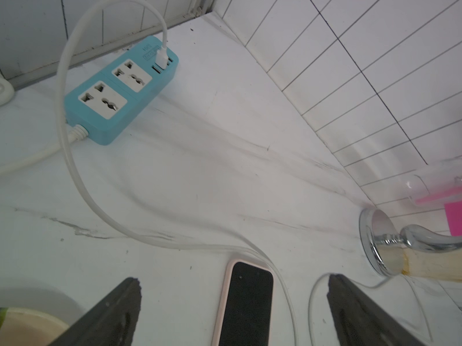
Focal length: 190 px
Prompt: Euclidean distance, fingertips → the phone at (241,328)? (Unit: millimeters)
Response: I'd put it at 181 millimeters.

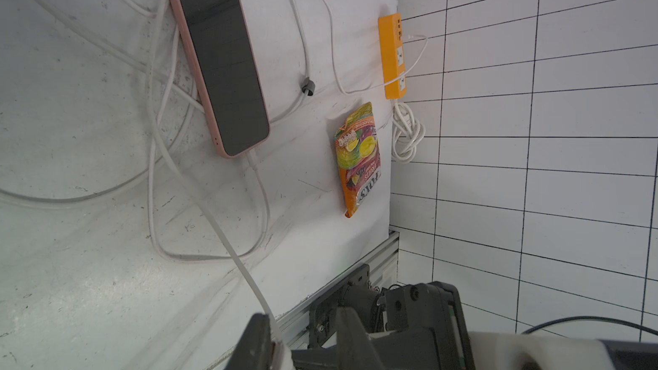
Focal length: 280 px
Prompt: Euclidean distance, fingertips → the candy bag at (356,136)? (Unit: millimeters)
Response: I'd put it at 394 millimeters.

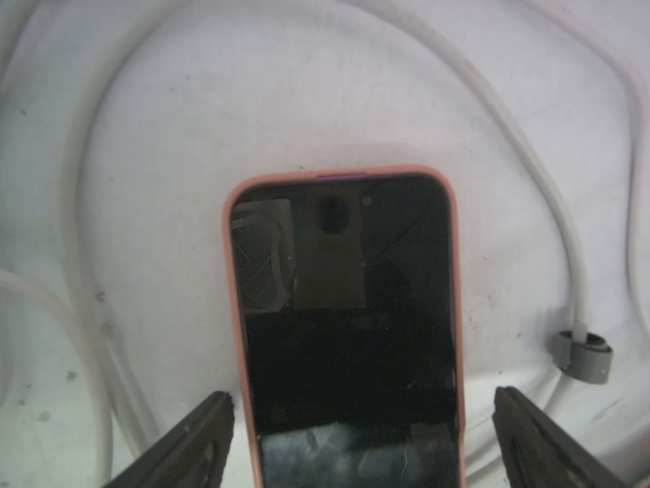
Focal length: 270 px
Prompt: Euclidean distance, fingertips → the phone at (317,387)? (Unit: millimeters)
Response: I'd put it at 14 millimeters.

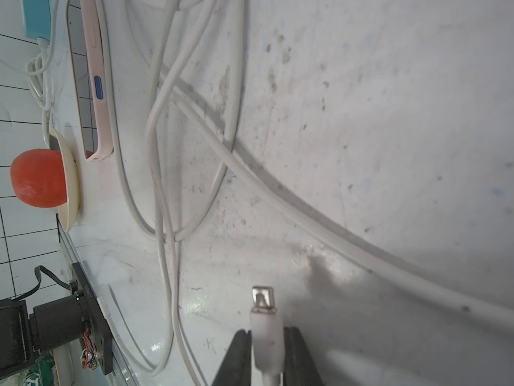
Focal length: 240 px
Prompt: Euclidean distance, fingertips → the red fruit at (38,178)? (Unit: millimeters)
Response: I'd put it at 413 millimeters.

